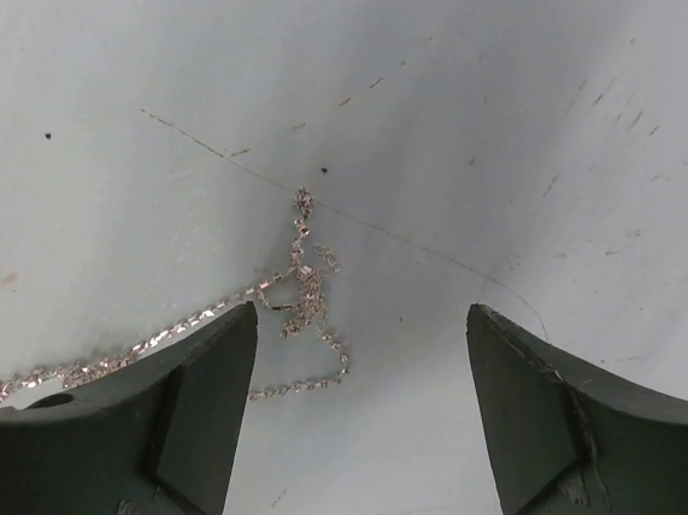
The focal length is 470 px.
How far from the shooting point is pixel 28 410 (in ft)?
0.235

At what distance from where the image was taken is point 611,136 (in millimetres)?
146

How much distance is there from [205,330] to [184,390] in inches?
1.18

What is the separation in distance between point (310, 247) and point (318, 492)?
94mm

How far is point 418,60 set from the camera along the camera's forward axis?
5.46 inches

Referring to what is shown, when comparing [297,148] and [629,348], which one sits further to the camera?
[629,348]

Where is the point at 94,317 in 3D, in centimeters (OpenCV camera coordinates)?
(-8.1, 1.9, 15.5)

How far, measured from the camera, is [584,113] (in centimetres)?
14.4

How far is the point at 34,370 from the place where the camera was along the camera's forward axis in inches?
6.26

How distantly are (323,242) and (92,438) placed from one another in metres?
0.098

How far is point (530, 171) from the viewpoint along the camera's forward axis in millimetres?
148

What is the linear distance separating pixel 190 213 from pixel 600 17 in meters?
0.138

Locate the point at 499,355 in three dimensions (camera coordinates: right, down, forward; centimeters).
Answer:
(3.8, 2.4, 11.2)

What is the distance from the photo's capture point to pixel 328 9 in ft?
0.442

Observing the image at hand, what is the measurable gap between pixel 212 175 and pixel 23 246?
0.063m

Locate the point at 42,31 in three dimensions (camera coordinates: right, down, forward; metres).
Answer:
(-0.084, -0.063, 0.134)

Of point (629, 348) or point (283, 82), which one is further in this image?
point (629, 348)

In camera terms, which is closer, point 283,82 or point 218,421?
point 218,421

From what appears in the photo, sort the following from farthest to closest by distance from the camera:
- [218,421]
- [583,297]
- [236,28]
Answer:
[583,297]
[236,28]
[218,421]

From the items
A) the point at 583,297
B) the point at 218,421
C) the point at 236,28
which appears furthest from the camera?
the point at 583,297

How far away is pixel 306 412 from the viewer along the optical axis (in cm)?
16.6

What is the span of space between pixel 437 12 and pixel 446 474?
0.159m

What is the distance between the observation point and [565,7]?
136 mm
